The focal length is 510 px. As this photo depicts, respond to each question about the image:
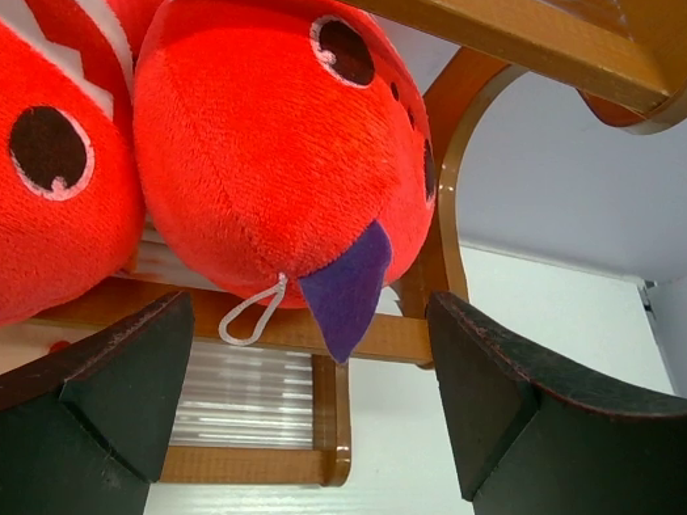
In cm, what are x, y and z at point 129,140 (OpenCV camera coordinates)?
(-6.5, -3.6, 15.3)

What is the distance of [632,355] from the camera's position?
20.86 inches

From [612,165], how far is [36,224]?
416 millimetres

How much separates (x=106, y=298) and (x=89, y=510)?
11.3 centimetres

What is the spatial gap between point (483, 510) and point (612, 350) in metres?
0.49

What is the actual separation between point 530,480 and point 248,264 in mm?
87

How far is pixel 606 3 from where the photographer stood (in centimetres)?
17.3

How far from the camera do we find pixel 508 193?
44.3 centimetres

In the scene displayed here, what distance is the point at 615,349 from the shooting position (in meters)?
0.52

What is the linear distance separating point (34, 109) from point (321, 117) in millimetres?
71

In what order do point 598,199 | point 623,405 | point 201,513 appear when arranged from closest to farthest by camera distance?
point 623,405, point 201,513, point 598,199

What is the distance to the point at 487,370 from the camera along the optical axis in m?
0.10

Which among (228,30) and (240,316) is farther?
(240,316)

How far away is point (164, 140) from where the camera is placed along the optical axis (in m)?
0.14

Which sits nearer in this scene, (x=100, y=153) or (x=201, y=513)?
(x=100, y=153)

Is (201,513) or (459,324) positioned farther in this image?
(201,513)

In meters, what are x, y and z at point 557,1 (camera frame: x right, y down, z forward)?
(0.067, -0.080, 0.159)

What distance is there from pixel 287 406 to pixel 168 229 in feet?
0.77

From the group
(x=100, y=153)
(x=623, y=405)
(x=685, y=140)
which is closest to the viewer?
(x=623, y=405)

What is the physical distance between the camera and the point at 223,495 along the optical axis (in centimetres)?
31.7

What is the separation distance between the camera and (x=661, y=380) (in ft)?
1.74

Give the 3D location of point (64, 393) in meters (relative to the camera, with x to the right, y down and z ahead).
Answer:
(-0.044, 0.021, 0.079)

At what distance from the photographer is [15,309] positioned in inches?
5.32
